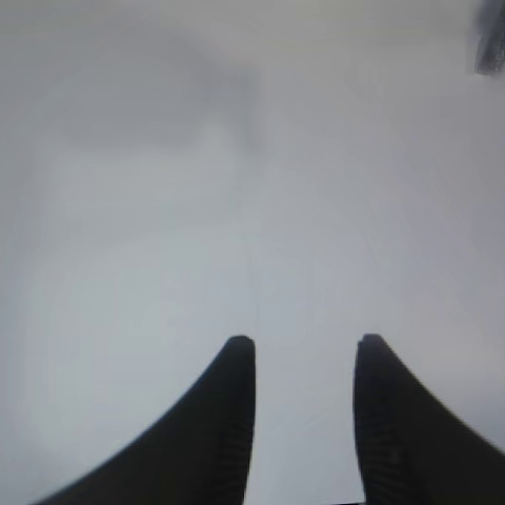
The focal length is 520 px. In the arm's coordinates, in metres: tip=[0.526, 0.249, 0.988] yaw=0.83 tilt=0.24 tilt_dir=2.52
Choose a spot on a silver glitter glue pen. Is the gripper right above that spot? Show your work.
Silver glitter glue pen: pixel (500, 41)
Going straight down, the gripper lands at: (311, 246)
Offset right in the image ≈ 0.111 m
Offset up in the image ≈ 0.126 m
Image right, in the arm's axes = (cos(yaw), sin(yaw)) = (cos(0.83), sin(0.83)) = (0.675, 0.738)
Image up, in the arm's axes = (-sin(yaw), cos(yaw)) = (-0.738, 0.675)
Move = offset right × image right + offset up × image up = 0.111 × (0.675, 0.738) + 0.126 × (-0.738, 0.675) = (-0.018, 0.167) m
New position = tip + move = (0.526, 0.249) + (-0.018, 0.167) = (0.508, 0.416) m
Distance to move = √((-0.018)² + 0.167²) = 0.168 m
Lined up (within 0.02 m)? 0.168 ≥ 0.02, so no
